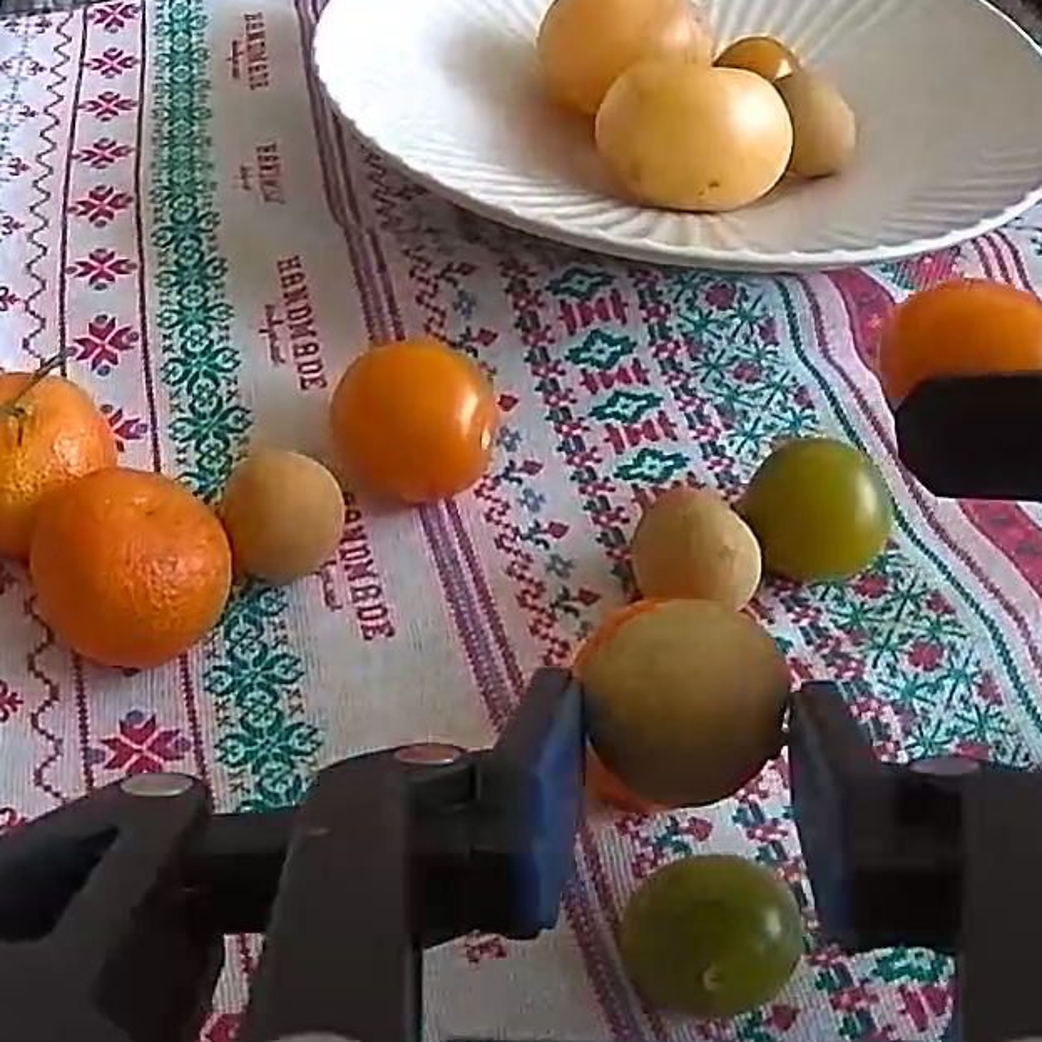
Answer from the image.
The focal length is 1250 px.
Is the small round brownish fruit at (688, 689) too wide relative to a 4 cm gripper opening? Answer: no
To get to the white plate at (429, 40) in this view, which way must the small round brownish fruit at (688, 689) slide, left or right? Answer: left
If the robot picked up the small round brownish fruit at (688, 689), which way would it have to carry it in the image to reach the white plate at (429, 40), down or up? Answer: up
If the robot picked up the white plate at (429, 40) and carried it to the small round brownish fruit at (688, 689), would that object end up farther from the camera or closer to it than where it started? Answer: closer
